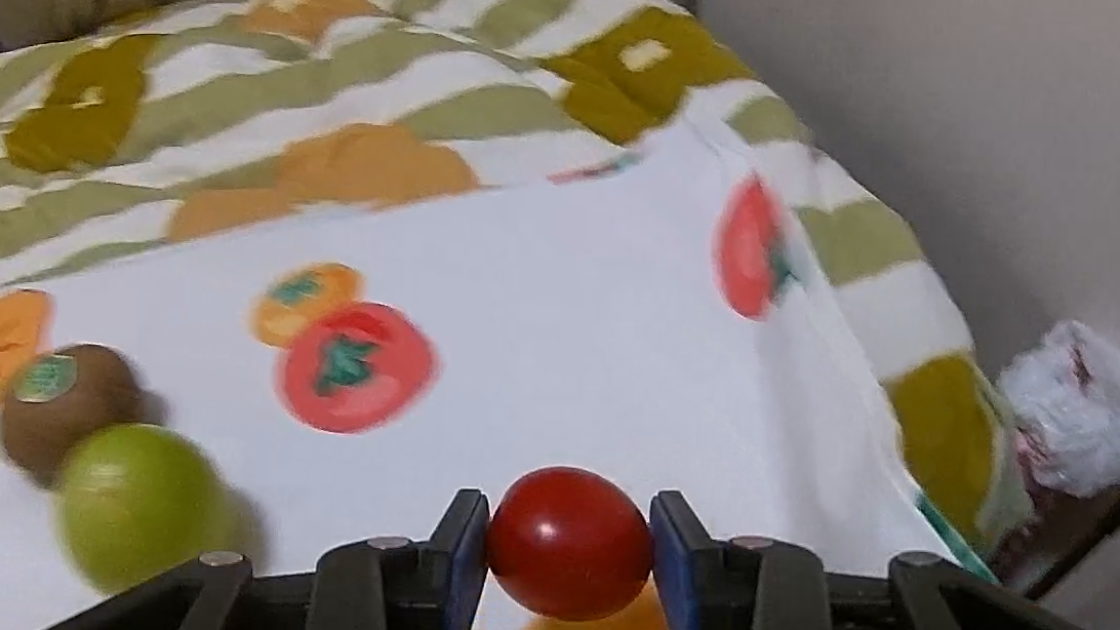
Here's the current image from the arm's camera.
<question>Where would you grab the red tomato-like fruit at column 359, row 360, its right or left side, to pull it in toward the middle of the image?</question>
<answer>right</answer>
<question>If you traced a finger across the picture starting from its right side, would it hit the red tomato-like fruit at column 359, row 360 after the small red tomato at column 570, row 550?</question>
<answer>yes</answer>
